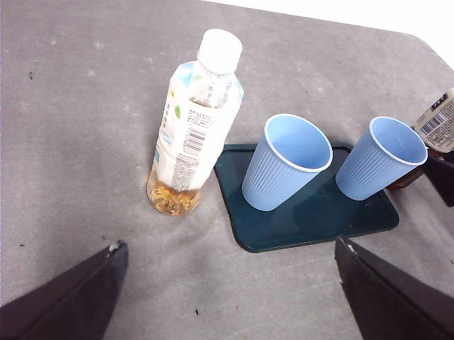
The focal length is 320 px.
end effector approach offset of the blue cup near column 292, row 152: 28 cm
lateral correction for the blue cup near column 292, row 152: right
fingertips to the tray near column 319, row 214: 34 cm
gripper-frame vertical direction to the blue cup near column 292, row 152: down
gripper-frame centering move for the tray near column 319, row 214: 12 cm right, 14 cm down
